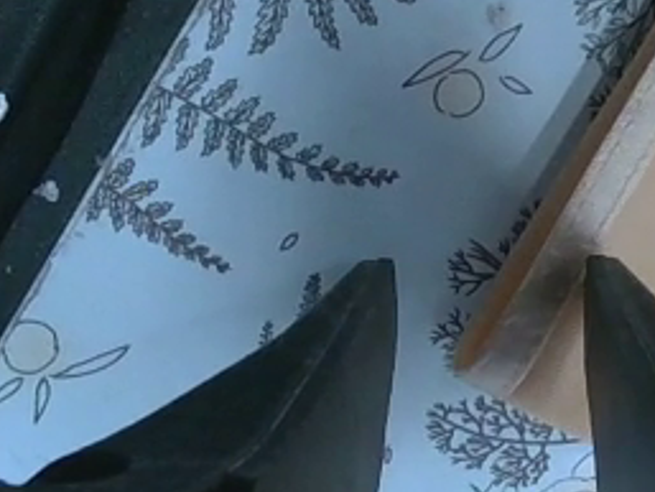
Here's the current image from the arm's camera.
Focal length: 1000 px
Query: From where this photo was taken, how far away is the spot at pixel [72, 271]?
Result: ~15.4 centimeters
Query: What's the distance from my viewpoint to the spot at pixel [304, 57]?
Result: ~14.4 centimeters
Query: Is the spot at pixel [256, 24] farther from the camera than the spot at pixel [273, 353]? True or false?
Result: True
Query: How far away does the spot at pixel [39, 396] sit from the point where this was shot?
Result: ~16.1 centimeters
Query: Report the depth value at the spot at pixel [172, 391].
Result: ~16.1 centimeters
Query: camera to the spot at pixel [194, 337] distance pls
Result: ~15.8 centimeters
